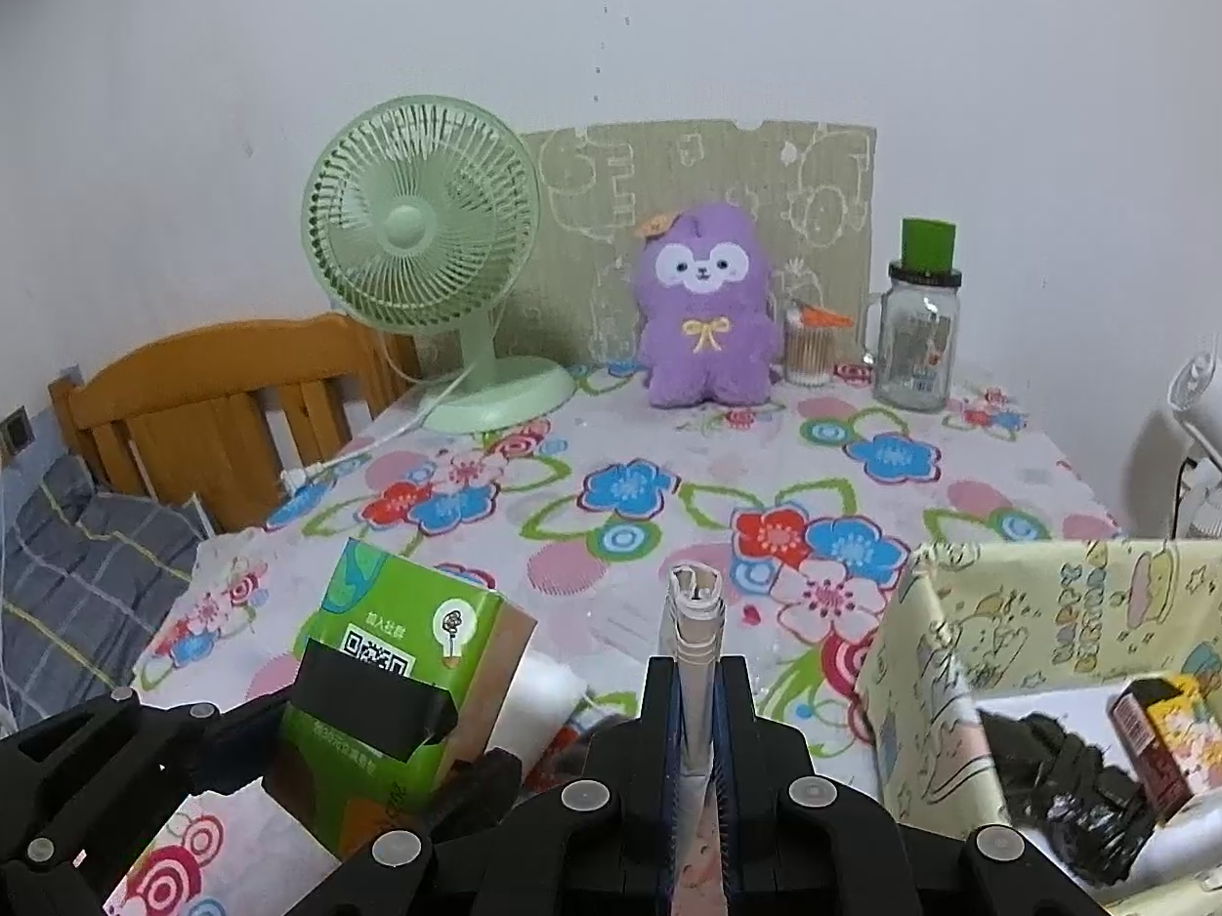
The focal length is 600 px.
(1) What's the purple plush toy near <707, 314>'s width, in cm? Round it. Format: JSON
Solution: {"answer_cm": 13}
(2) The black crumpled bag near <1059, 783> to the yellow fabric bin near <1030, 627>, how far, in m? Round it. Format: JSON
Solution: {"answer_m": 0.07}
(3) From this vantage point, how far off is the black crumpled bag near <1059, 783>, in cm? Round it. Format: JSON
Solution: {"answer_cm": 18}
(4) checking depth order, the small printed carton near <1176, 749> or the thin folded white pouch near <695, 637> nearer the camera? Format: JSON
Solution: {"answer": "thin folded white pouch"}
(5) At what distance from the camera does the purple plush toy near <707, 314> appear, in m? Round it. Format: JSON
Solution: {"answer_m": 0.54}
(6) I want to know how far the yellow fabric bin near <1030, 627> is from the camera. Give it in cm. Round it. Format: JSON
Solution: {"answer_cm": 23}
